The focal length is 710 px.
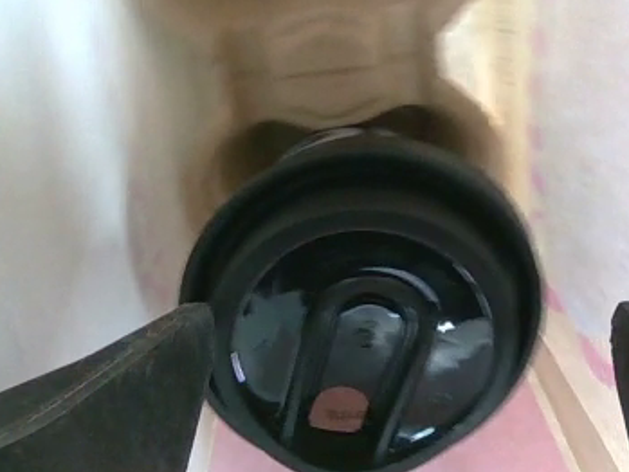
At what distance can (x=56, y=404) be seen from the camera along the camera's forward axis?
9.5cm

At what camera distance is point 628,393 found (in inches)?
5.12

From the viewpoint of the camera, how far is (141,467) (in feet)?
0.380

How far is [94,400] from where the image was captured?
0.101 meters

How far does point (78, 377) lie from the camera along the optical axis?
0.106 metres

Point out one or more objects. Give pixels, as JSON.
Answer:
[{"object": "takeout coffee cup", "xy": [361, 330]}]
